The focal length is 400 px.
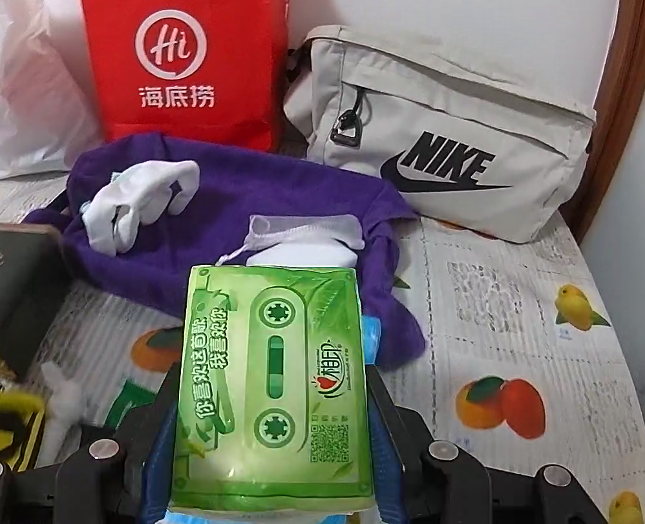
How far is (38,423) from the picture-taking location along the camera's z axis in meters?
0.194

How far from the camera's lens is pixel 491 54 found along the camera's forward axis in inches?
18.49

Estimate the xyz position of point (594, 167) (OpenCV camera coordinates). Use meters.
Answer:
(0.446, -0.154, 0.524)

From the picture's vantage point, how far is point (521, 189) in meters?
0.388

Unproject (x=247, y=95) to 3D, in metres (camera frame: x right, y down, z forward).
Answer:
(-0.080, -0.187, 0.414)

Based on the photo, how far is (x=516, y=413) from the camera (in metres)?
0.268

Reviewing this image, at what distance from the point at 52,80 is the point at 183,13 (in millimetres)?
190

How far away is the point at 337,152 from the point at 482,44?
0.283m

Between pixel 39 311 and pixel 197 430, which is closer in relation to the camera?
pixel 197 430

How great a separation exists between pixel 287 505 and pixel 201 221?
33.7 centimetres

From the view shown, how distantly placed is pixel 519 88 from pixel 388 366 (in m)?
0.313

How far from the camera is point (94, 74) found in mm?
392

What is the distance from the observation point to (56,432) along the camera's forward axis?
203 millimetres

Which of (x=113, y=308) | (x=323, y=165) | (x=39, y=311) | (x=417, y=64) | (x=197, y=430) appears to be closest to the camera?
(x=197, y=430)

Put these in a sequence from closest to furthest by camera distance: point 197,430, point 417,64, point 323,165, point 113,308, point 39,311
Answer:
1. point 197,430
2. point 39,311
3. point 113,308
4. point 417,64
5. point 323,165

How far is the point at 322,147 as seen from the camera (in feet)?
1.390

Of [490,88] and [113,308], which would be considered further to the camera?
[490,88]

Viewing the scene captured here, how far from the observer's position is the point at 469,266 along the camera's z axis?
387 millimetres

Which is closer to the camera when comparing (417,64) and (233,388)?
(233,388)

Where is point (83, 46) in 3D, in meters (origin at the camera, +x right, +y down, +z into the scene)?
(-0.344, -0.329, 0.451)

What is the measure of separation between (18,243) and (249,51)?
0.297 metres

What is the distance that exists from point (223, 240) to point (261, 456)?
0.973 feet

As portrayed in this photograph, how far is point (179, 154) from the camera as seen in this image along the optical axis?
0.440 metres
